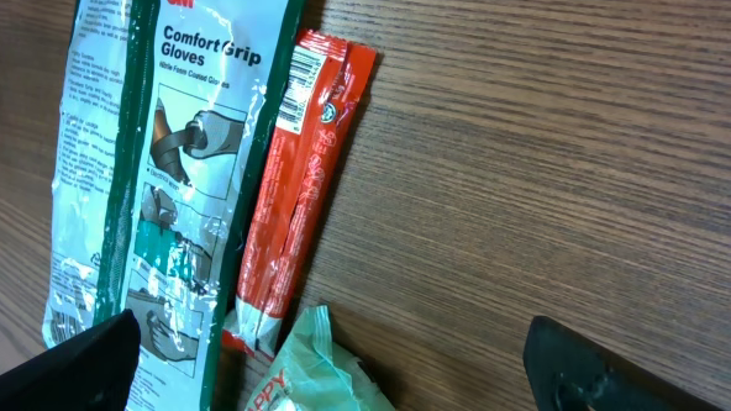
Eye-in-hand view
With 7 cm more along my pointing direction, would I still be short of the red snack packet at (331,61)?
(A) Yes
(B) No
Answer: (A)
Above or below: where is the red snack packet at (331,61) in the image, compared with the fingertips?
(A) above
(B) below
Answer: (A)
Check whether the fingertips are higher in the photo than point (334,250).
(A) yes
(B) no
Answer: (B)
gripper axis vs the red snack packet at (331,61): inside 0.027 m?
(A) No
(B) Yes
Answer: (A)
